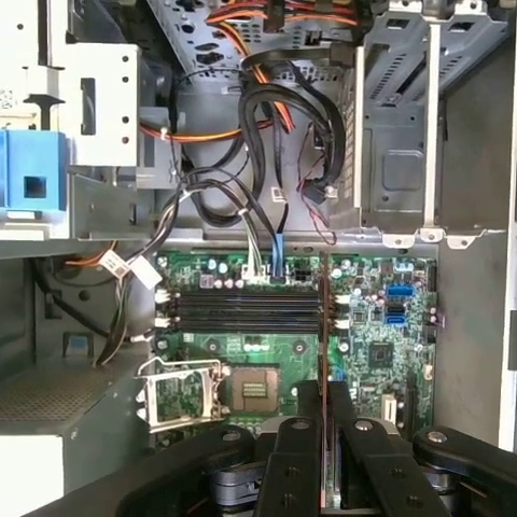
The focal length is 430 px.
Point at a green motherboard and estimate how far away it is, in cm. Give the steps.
Position in the image: (252, 323)
Opposite edges: (156, 341), (434, 346)
Size in the image = √((434 - 156)² + (346 - 341)²) = 278 px
Real size ≈ 24.2 cm
Depth = focal length · real size / size in the image = 430 · 24.2 / 278 = 37.4 cm
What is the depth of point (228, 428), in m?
0.113
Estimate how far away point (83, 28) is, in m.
0.223
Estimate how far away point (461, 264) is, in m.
0.330
